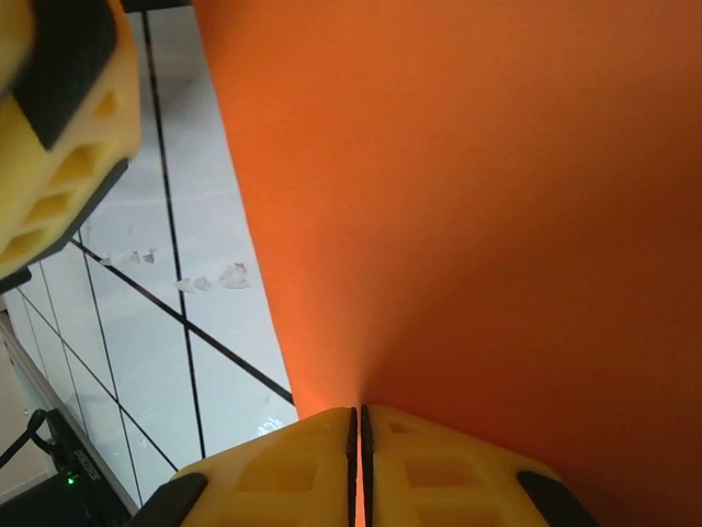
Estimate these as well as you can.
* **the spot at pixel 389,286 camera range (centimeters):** 8.5
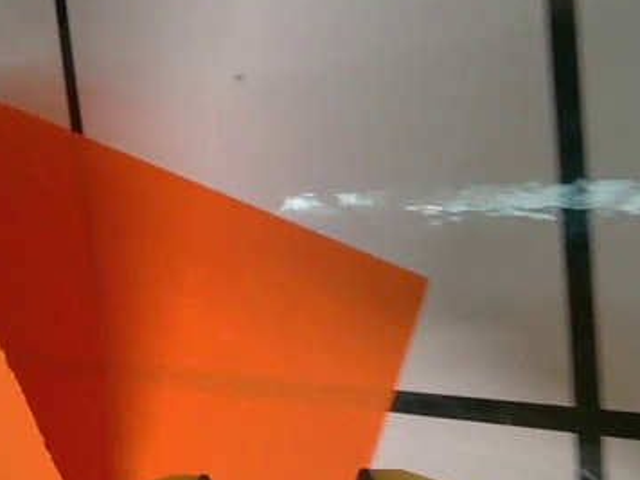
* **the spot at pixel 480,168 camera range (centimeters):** 10.7
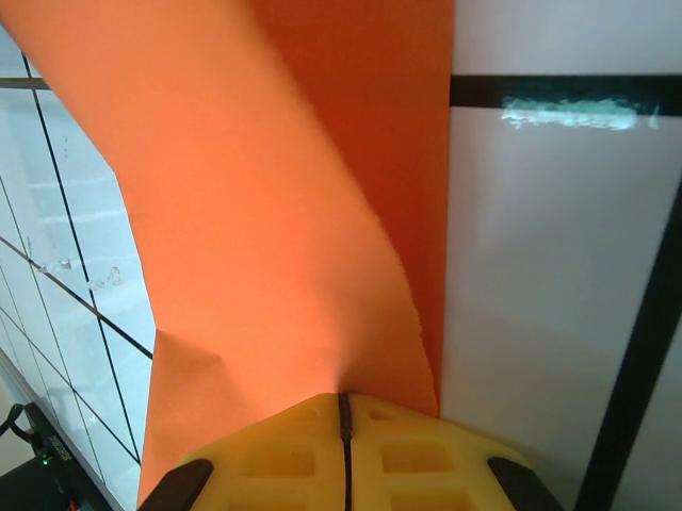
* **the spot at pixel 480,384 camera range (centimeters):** 6.8
